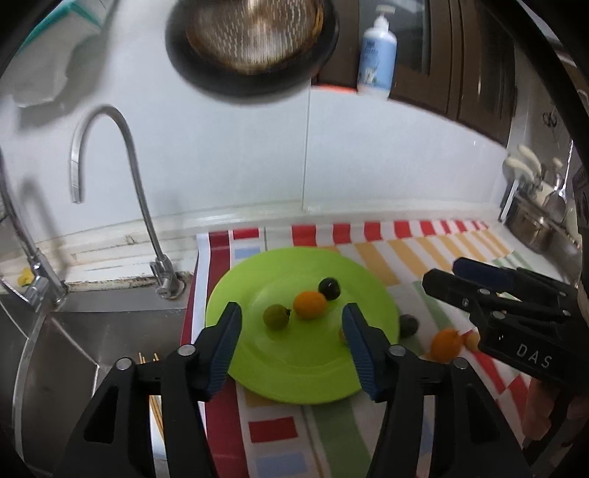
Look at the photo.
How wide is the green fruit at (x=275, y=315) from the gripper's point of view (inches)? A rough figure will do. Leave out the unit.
1
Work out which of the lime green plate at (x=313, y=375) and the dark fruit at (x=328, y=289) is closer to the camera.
lime green plate
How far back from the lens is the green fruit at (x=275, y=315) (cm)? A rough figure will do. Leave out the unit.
23
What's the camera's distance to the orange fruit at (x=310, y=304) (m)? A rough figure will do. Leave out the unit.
0.24
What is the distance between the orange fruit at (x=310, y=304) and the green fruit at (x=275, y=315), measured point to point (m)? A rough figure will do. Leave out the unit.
0.04
